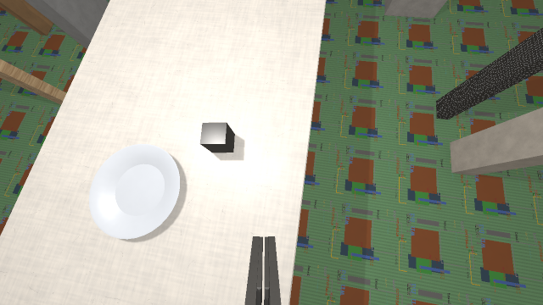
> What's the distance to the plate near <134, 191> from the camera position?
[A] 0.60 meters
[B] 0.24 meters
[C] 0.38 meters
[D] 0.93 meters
C
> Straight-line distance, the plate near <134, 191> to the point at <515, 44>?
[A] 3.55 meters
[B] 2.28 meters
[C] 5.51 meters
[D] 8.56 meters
B
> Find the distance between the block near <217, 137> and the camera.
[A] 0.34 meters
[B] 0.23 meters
A
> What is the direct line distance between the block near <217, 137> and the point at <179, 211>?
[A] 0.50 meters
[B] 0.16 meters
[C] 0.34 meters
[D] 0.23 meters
B
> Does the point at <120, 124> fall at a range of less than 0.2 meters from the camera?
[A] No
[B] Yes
A
